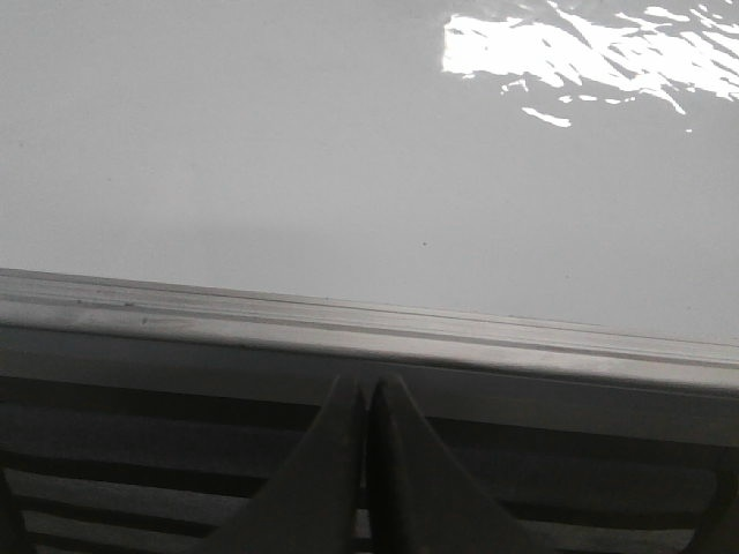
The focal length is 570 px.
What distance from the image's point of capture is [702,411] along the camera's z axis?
0.653 feet

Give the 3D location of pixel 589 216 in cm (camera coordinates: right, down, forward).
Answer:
(8.1, -1.4, 21.1)

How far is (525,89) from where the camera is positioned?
0.709ft

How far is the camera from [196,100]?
0.216 metres

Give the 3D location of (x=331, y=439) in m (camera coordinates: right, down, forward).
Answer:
(-0.006, 0.028, 0.086)

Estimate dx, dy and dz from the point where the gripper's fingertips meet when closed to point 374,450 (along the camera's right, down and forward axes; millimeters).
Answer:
(1, 1, -18)

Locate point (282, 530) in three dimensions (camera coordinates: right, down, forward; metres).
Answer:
(-0.010, 0.031, 0.065)

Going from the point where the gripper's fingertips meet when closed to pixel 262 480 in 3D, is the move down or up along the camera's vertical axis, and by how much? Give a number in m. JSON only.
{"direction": "down", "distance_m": 0.049}

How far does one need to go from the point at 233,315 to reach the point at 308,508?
0.140 m

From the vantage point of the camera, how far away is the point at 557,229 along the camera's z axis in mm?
211

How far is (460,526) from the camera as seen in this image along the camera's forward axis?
0.066 meters

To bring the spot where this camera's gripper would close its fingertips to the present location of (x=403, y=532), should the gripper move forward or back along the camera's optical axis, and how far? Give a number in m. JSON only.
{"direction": "back", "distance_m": 0.051}

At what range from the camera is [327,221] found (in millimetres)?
211

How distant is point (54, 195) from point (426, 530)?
0.198 metres

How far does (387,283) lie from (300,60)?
0.091 meters

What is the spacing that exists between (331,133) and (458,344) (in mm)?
91

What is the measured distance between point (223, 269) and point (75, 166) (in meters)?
0.067

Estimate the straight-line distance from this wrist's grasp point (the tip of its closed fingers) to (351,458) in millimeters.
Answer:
34

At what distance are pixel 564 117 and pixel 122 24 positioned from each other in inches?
6.73

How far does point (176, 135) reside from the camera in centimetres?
21.5

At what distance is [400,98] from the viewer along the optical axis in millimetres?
216

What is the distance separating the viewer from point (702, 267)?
0.209m
